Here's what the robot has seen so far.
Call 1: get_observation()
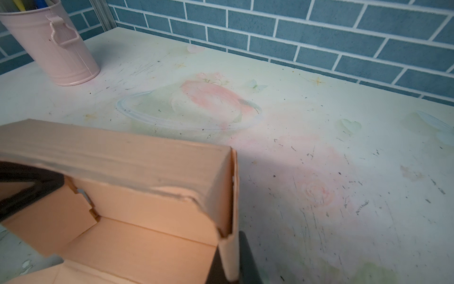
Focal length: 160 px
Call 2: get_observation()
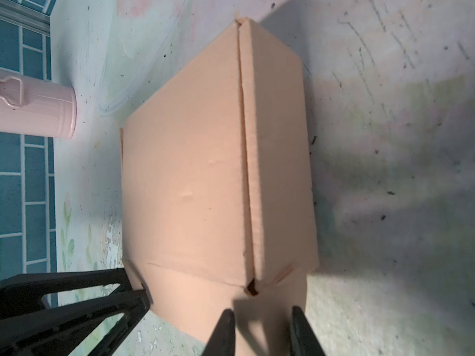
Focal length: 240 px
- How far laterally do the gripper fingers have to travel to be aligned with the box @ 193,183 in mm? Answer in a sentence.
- The sideways correction needed to align the end effector with the box @ 193,183 is 31 mm left.
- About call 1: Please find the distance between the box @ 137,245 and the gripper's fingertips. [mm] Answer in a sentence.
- The gap between the jaw tips and the box @ 137,245 is about 131 mm.
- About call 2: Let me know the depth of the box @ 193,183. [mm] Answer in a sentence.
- Relative to the camera, the box @ 193,183 sits at a depth of 115 mm.
